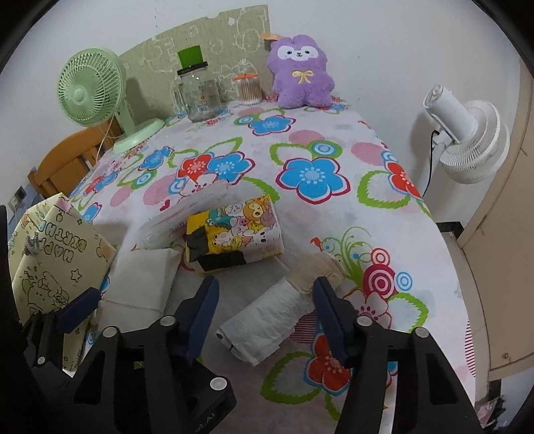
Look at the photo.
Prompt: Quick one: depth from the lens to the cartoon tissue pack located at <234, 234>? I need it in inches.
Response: about 6.1in

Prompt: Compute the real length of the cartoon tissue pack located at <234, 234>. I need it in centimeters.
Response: about 7.5cm

